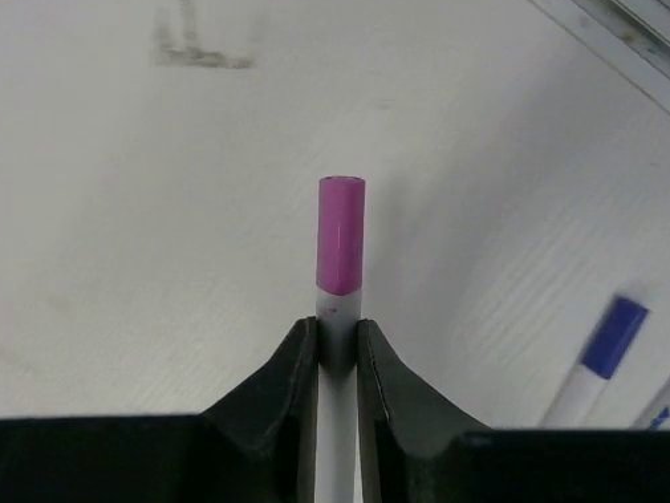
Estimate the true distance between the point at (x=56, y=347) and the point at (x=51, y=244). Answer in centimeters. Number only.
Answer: 4.8
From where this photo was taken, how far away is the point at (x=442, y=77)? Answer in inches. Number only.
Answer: 7.9
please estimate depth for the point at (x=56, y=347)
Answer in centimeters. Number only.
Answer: 24.2
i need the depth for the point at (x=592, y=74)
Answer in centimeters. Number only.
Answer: 19.2
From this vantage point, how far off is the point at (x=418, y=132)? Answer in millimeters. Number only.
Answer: 204
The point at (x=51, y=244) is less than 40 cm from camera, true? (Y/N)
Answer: Y
